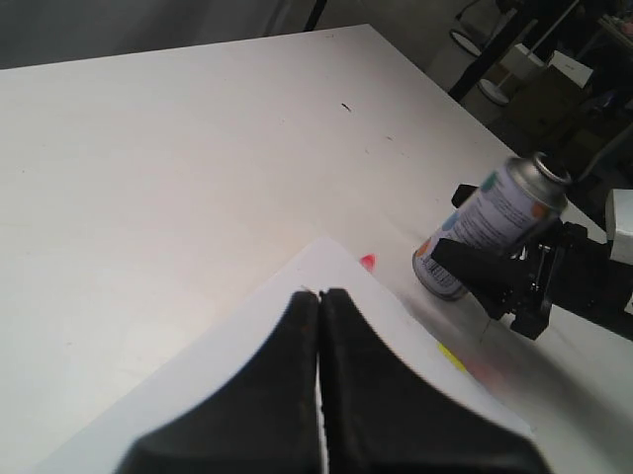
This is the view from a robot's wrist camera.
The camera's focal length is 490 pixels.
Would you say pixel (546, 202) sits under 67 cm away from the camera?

Yep.

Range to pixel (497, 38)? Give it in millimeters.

1137

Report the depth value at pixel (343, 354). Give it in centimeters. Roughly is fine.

9

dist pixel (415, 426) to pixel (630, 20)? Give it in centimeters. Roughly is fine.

440

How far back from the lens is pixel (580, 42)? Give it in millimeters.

3750

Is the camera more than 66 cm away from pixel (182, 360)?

Nope.

